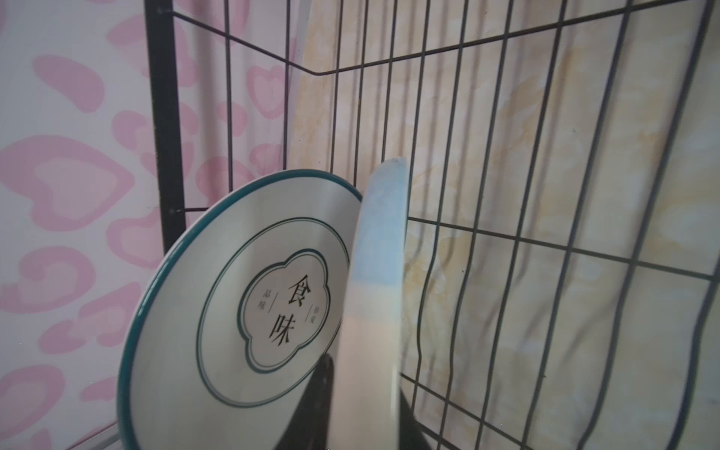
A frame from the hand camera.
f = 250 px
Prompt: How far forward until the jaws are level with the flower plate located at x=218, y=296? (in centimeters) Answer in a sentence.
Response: The remaining forward travel before the fingers are even with the flower plate located at x=218, y=296 is 5.0 centimeters.

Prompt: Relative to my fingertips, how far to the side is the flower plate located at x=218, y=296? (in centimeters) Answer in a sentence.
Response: The lateral offset of the flower plate located at x=218, y=296 from the gripper fingertips is 7.3 centimeters left.

